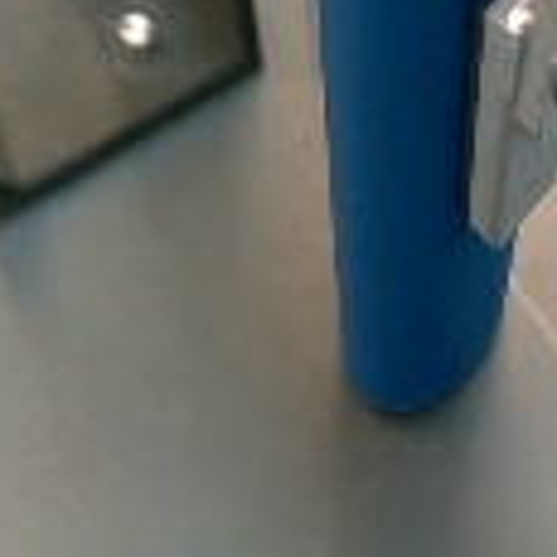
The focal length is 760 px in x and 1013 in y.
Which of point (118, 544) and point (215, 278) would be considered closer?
point (118, 544)

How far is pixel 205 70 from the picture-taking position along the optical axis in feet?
0.782

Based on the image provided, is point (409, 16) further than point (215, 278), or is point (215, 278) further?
point (215, 278)

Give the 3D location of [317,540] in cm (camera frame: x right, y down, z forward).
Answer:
(0.9, 4.4, 17.3)

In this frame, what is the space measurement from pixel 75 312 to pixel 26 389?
1.9cm

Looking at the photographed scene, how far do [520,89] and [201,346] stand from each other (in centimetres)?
10.9

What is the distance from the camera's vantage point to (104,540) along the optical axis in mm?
180

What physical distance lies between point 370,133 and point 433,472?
7.1cm

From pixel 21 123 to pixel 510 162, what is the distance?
16.1 cm

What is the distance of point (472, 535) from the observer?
168mm

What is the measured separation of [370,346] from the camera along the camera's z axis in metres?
0.171

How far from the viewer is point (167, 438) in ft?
0.622

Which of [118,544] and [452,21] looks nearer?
[452,21]

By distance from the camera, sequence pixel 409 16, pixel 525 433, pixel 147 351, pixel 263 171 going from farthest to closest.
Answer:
1. pixel 263 171
2. pixel 147 351
3. pixel 525 433
4. pixel 409 16

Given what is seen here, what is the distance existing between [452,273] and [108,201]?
11.3 cm

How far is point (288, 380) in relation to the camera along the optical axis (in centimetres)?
19.3

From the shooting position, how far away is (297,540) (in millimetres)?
173

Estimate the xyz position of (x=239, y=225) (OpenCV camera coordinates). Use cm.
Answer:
(-1.0, -1.1, 21.8)

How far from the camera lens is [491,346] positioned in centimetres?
18.8

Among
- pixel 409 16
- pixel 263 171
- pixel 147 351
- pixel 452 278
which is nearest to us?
pixel 409 16

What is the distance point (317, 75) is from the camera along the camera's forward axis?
242 mm

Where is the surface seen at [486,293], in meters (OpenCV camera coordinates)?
(0.048, 0.002, 0.168)
